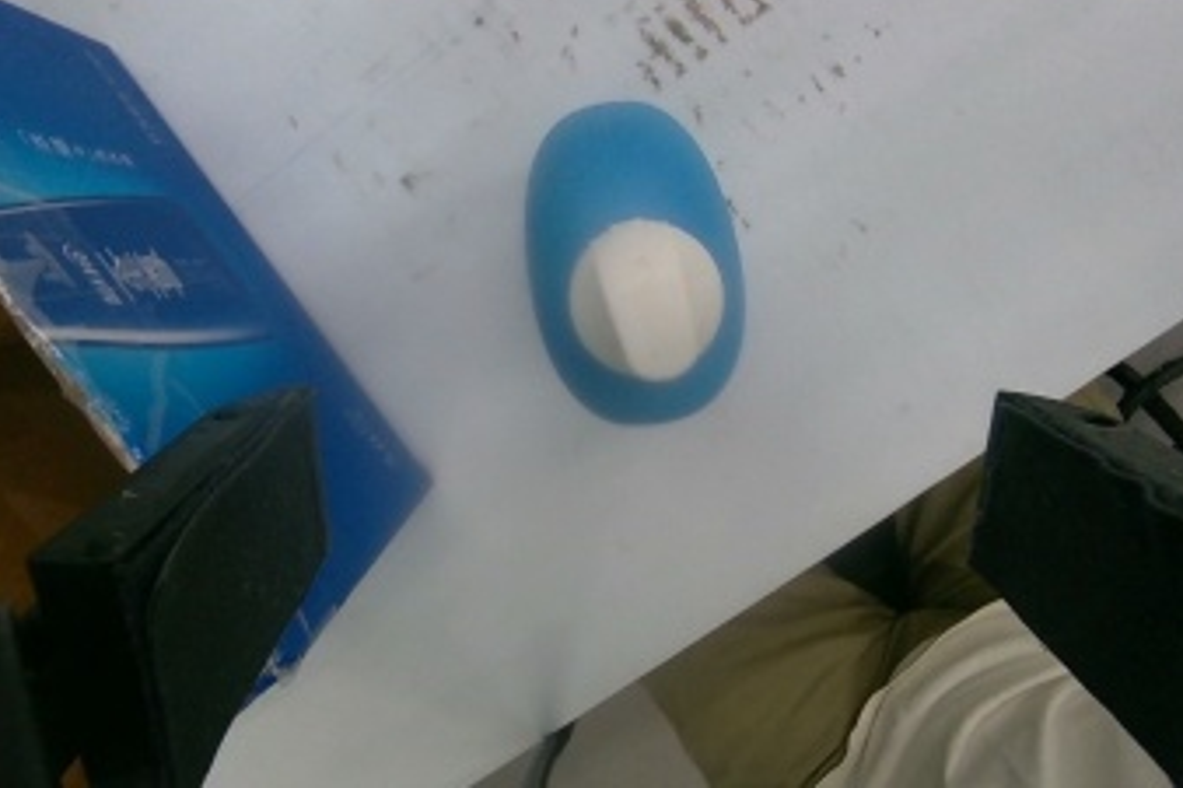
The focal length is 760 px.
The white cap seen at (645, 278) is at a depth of 0.154 metres.
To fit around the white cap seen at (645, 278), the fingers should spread 0.032 metres.
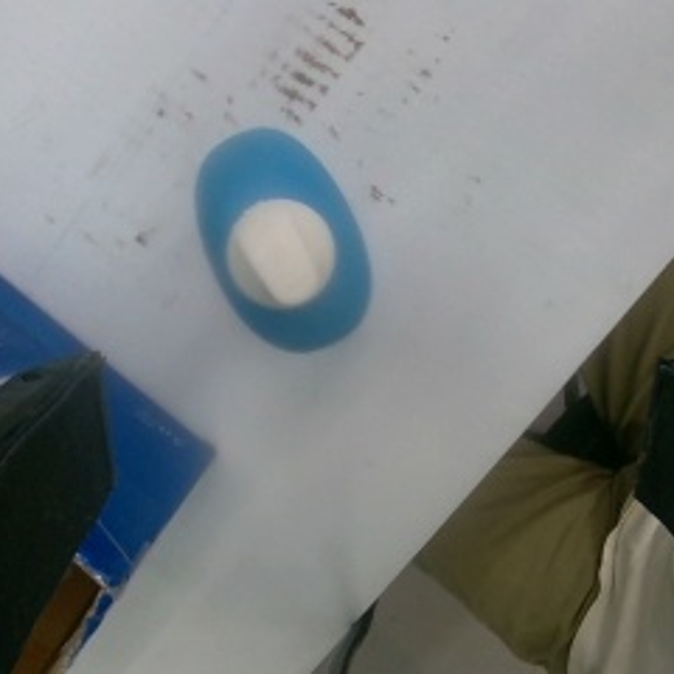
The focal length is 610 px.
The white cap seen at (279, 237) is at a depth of 0.177 metres.
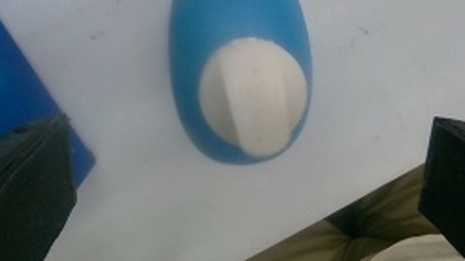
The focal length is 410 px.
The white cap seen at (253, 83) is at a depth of 0.115 metres.
